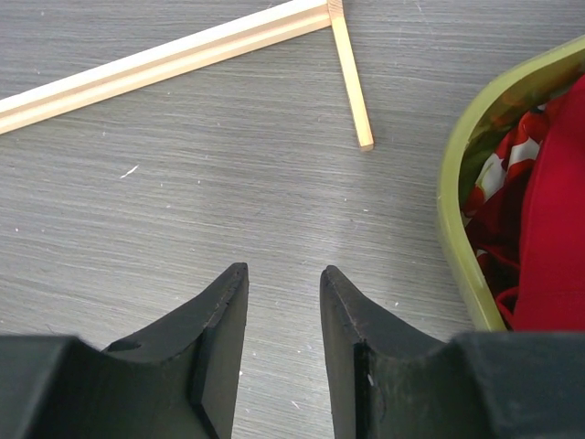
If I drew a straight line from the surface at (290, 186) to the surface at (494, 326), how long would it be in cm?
About 23.8 centimeters
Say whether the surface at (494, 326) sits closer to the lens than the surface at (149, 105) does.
Yes
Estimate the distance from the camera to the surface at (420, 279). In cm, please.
About 36.0 centimeters
